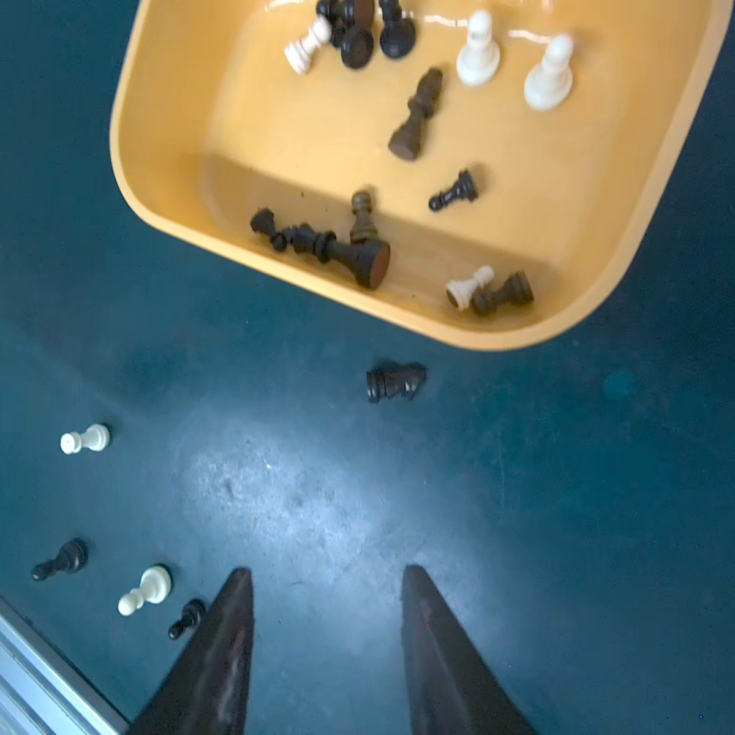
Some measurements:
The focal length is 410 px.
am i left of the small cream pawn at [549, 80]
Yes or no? yes
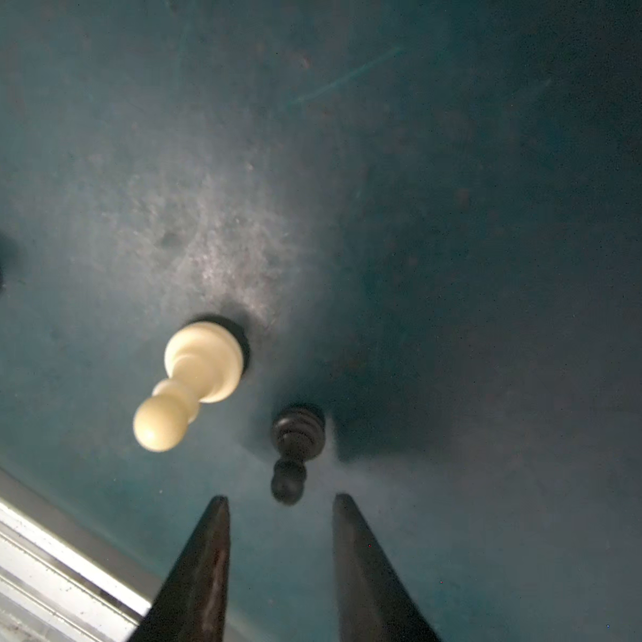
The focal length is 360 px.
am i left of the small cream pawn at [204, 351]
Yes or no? no
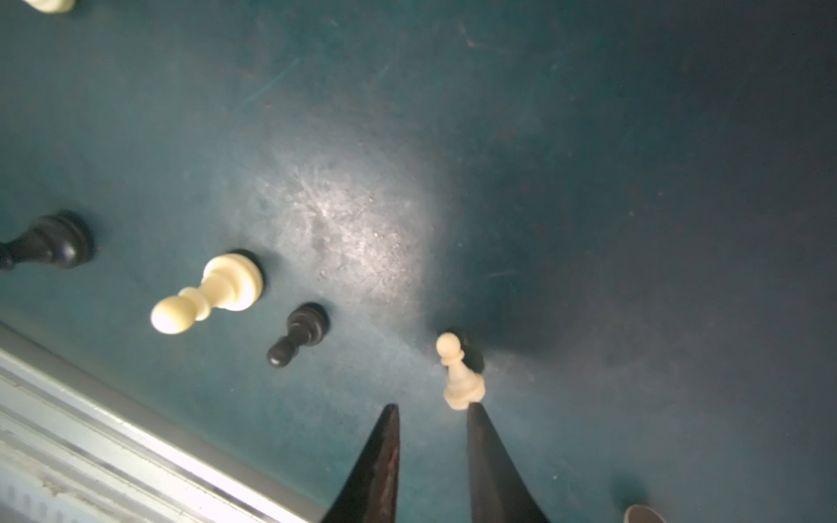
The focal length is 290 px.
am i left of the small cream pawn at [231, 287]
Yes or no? no
